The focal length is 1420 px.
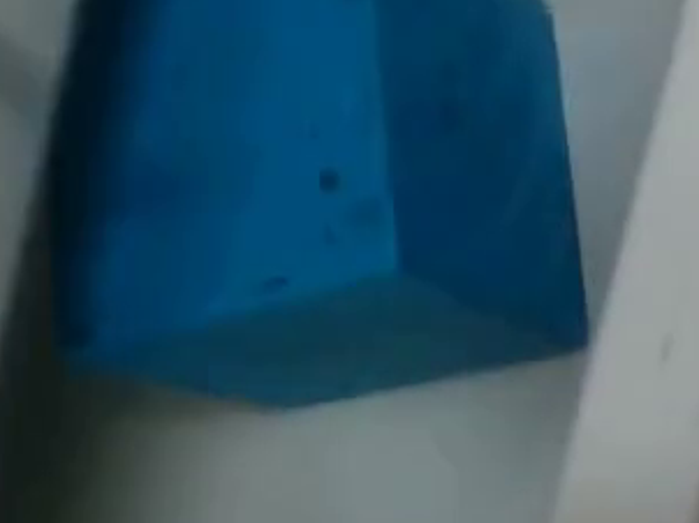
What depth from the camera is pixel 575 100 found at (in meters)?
0.209

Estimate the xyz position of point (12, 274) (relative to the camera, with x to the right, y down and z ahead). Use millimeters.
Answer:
(-37, 1, 153)

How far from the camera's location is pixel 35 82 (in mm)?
153

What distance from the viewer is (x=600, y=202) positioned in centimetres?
20.5

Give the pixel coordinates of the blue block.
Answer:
(318,142)

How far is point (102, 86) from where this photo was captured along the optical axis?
18.8cm

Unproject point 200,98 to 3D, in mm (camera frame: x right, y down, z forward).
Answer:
(-19, -20, 179)

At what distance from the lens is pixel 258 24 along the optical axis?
0.176m

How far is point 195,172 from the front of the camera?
17.7 centimetres

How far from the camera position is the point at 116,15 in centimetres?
18.9

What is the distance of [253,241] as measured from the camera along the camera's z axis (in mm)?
170
